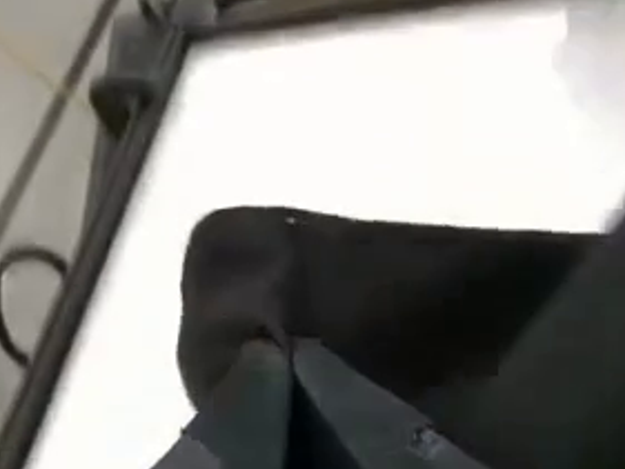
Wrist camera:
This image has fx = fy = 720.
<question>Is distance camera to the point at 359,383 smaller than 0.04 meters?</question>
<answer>Nope.</answer>
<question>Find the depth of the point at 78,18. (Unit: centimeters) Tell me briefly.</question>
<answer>Along the camera's viewing axis, the point at 78,18 is 247.2 centimeters out.</answer>
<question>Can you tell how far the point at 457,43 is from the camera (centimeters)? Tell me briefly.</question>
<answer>The camera is separated from the point at 457,43 by 59.2 centimeters.</answer>
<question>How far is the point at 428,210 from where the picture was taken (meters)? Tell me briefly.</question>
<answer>From the lens, the point at 428,210 is about 0.509 meters away.</answer>
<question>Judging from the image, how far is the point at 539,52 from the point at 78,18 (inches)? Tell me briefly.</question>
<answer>The distance of the point at 539,52 from the point at 78,18 is about 88.2 inches.</answer>
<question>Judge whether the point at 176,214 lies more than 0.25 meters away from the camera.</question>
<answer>Yep.</answer>
